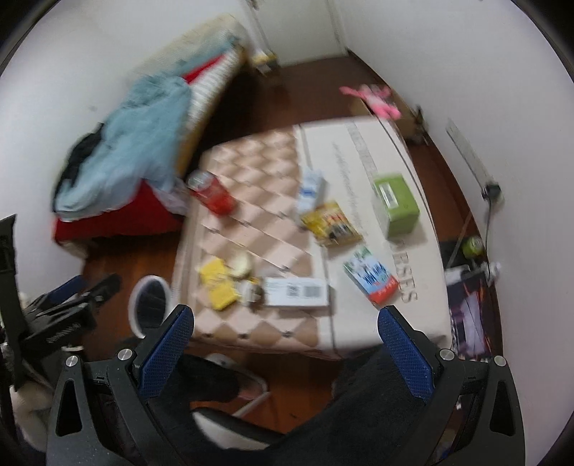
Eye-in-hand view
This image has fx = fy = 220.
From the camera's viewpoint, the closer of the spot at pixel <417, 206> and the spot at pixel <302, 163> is the spot at pixel <417, 206>.
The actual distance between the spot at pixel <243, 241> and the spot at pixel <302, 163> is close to 23.9 cm.
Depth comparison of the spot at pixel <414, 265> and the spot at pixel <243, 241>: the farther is the spot at pixel <243, 241>.
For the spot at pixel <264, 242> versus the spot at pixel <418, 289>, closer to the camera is the spot at pixel <418, 289>.
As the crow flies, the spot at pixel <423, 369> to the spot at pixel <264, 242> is 40.6 cm.
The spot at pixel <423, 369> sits 6.3 cm from the camera.
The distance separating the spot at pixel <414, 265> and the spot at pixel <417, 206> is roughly 10.5 cm.
